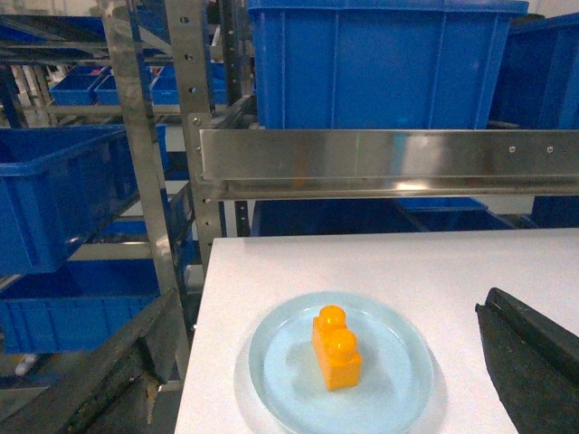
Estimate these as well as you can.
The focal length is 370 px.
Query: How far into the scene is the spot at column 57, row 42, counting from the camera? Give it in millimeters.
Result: 778 mm.
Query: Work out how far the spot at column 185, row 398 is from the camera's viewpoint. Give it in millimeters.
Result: 342 mm.
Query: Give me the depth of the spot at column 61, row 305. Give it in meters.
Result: 0.91 m.
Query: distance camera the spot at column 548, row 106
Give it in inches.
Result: 21 in.
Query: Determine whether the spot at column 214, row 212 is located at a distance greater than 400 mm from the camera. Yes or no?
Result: Yes.
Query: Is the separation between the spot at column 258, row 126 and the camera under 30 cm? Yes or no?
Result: No.
